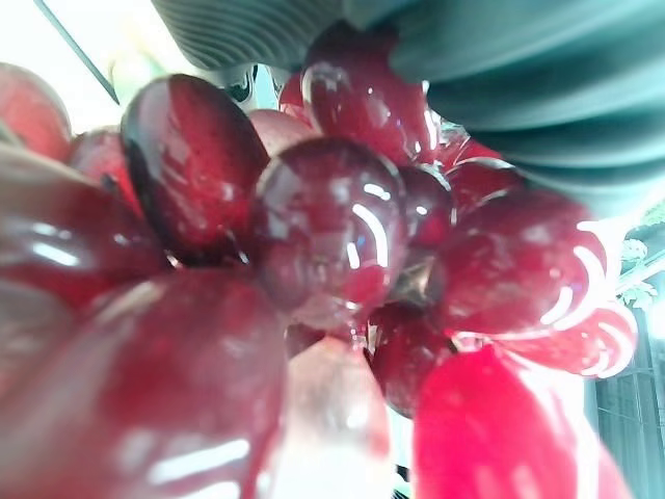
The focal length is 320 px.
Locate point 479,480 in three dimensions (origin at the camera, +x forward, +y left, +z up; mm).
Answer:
(63, -27, -41)

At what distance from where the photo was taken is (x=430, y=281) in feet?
0.228

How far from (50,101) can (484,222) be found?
0.102 meters

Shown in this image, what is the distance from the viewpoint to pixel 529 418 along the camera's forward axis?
0.064 metres

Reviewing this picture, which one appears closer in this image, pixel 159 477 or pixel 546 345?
pixel 159 477

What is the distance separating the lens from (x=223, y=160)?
5.5 cm

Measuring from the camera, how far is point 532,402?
66mm

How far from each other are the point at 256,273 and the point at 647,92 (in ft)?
0.205

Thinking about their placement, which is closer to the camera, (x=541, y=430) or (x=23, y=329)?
(x=23, y=329)

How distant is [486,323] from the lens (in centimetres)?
6.7

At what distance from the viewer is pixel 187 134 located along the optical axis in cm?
5.2

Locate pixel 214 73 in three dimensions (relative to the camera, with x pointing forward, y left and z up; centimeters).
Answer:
(8.0, 3.1, 4.8)

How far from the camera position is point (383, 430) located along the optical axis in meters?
0.070

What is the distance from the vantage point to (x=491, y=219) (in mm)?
61

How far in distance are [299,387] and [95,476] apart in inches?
1.23

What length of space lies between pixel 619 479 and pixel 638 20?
4.00 inches

